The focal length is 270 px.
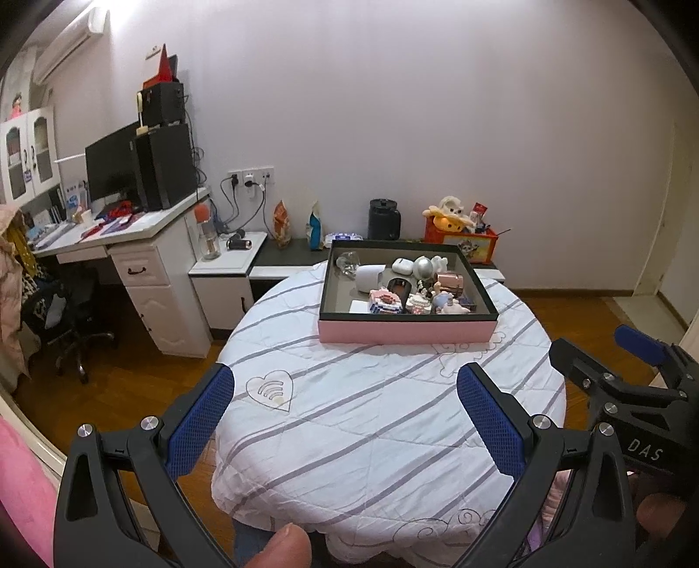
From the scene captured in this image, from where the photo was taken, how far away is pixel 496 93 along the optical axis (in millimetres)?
912

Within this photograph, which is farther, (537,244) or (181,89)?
(537,244)

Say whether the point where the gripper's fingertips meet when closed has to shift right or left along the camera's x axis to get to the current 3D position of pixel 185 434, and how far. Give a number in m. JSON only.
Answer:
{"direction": "left", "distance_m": 0.049}

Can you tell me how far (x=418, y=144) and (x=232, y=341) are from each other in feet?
3.863

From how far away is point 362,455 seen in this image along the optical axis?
259 mm

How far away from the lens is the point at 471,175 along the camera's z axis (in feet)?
3.890

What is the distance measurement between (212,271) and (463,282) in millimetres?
1016

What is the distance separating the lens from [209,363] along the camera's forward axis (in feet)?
3.982

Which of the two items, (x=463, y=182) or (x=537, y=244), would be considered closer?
(x=463, y=182)

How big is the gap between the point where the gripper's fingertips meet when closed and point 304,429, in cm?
21.0

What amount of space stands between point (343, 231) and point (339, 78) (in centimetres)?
78.2

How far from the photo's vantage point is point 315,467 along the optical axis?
0.808ft

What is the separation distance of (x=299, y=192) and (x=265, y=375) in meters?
1.100

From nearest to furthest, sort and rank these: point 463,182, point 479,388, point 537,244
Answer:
point 479,388 < point 463,182 < point 537,244

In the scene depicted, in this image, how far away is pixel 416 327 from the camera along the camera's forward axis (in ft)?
1.253

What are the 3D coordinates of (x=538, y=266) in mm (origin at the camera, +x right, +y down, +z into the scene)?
(1329, -144, 1482)

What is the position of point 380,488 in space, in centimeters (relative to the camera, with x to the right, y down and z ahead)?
(3.9, 21.1, 22.4)

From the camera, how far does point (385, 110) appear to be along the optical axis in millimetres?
1029

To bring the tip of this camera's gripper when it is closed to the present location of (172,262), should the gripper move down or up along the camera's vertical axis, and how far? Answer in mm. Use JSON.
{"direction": "up", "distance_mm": 137}

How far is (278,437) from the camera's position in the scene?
27.5 centimetres

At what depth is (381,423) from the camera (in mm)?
293

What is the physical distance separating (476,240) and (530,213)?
1.806ft

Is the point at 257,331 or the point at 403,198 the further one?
the point at 403,198

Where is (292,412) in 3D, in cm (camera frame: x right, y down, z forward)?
(-6.3, 15.5, 30.4)

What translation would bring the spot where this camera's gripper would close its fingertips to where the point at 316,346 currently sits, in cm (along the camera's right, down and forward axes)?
(-3.9, 5.3, 26.6)

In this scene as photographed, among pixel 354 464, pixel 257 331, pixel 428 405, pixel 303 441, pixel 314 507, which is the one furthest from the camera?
pixel 257 331

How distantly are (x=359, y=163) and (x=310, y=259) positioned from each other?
0.513 metres
